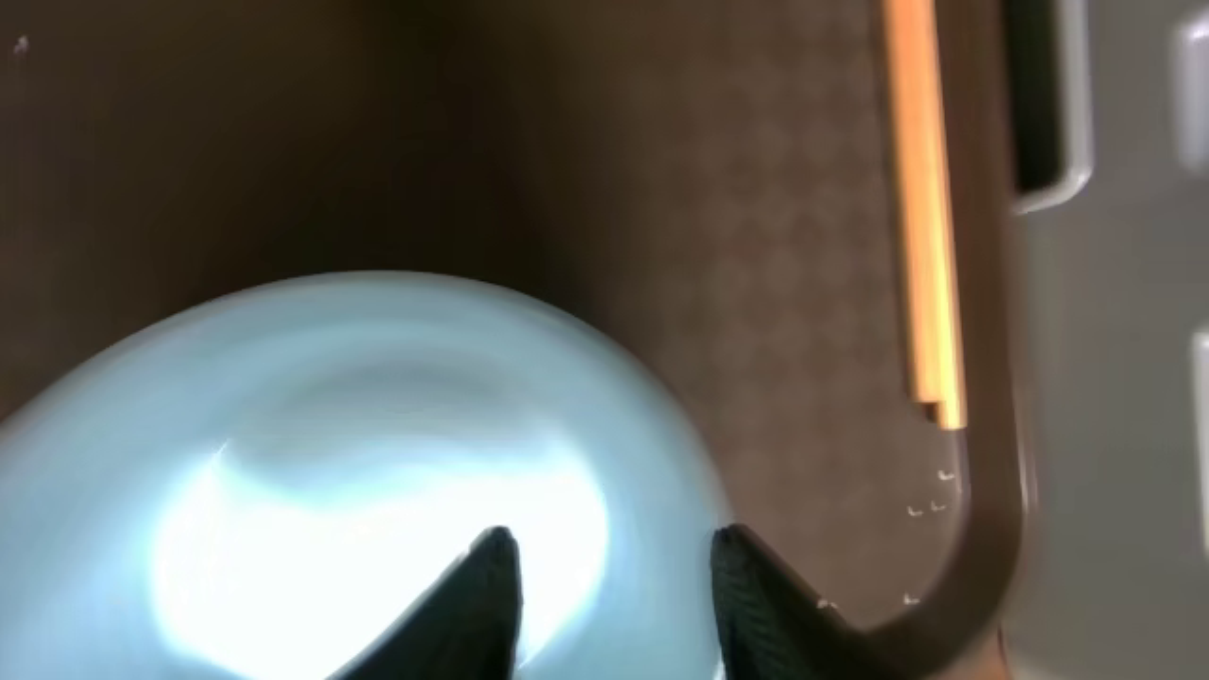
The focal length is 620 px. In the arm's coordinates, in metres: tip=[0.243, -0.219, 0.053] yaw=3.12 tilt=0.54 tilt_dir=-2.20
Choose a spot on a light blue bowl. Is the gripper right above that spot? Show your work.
Light blue bowl: at (261, 469)
Where the gripper would land: (542, 490)
Error right in the picture ≈ -0.056 m
Error up in the picture ≈ 0.008 m
Picture right, in the arm's axes = (cos(yaw), sin(yaw)) = (cos(3.12), sin(3.12)) = (-1.000, 0.022)
Picture up, in the arm's axes = (-sin(yaw), cos(yaw)) = (-0.022, -1.000)
Move = error right × picture right + error up × picture up = -0.056 × (-1.000, 0.022) + 0.008 × (-0.022, -1.000) = (0.056, -0.009) m
New position = tip + move = (0.243, -0.219) + (0.056, -0.009) = (0.299, -0.228) m
Distance to move = √(0.056² + (-0.009)²) = 0.057 m
Lined up (within 0.02 m)? 0.057 ≥ 0.02, so no
